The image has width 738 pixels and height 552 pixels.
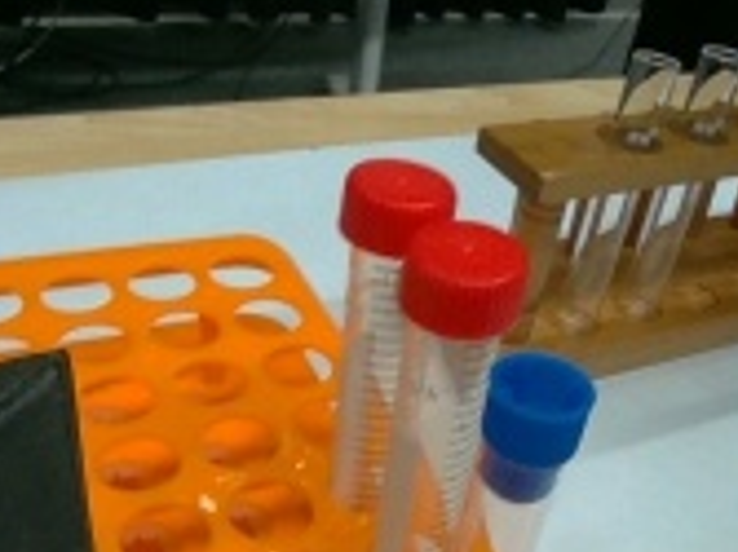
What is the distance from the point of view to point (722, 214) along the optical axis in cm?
45.9

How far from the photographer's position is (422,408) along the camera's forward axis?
0.168m

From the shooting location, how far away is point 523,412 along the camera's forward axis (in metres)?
0.137

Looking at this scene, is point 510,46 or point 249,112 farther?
point 510,46

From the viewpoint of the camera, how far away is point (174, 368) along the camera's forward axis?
0.241m

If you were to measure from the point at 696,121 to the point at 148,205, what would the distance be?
0.216 m

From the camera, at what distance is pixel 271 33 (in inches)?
92.91

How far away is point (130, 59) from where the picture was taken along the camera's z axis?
2.125 metres

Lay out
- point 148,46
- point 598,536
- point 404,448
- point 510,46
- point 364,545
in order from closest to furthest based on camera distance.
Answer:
point 404,448
point 364,545
point 598,536
point 148,46
point 510,46

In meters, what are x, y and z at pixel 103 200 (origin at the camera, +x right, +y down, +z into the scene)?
(-0.105, -0.029, 0.401)

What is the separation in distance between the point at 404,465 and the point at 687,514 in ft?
0.477

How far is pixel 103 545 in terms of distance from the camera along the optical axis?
193 millimetres

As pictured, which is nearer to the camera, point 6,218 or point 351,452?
point 351,452

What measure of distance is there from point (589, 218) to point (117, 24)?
2109 mm

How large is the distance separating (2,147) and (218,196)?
4.85 inches

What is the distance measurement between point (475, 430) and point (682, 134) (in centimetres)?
18.0

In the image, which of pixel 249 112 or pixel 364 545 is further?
pixel 249 112

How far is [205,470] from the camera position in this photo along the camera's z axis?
0.697 ft

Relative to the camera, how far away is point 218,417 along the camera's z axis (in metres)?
0.227

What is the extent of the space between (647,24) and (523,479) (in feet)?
5.176

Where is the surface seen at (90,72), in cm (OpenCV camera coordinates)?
(-55.4, -40.6, 204.4)

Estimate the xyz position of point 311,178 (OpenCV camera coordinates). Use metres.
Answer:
(-0.024, -0.042, 0.437)

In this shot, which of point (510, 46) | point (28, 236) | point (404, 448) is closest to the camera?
point (404, 448)
